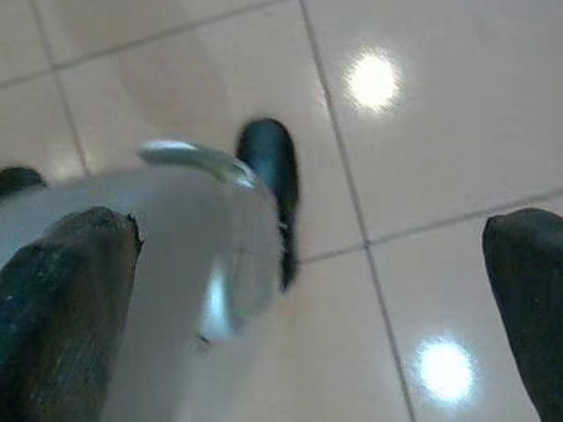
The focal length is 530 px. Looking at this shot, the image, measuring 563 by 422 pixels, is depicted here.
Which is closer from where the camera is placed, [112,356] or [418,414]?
[112,356]

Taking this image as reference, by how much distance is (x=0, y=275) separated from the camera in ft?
0.24

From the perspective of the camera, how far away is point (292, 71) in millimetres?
606

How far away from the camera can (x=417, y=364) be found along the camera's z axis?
0.66 metres

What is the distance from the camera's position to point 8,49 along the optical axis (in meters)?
0.62

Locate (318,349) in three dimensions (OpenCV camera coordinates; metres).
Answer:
(0.047, 0.173, 0.670)

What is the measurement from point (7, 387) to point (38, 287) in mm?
13

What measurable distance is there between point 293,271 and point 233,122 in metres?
0.19

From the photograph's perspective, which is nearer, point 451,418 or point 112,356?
point 112,356

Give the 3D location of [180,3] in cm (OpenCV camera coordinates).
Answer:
(-11.3, -23.6, 60.4)

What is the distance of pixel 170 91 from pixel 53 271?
0.57 m

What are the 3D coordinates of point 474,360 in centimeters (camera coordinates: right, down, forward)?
(23.8, 18.5, 65.2)

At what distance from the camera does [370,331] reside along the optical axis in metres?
0.66

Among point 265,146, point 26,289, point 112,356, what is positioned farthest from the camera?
point 265,146

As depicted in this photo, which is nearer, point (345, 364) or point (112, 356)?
point (112, 356)

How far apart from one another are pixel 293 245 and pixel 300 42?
9.32 inches

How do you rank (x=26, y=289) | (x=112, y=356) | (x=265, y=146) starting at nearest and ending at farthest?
(x=26, y=289), (x=112, y=356), (x=265, y=146)

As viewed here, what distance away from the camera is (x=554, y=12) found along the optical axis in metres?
0.58

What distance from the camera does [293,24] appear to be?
1.955ft

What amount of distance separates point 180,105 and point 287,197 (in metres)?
0.16

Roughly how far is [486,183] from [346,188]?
0.533ft

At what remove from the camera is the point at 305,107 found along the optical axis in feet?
2.01

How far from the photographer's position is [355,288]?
652 mm
